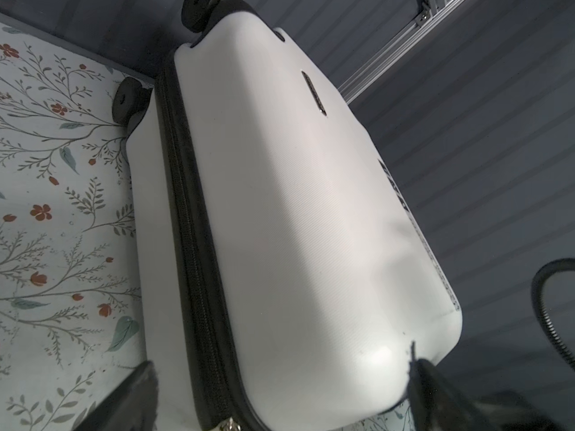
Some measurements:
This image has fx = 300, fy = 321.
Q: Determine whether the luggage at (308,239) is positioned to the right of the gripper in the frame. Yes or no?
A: yes
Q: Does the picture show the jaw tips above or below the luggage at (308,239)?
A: below
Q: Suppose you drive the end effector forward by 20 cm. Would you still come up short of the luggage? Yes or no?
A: no
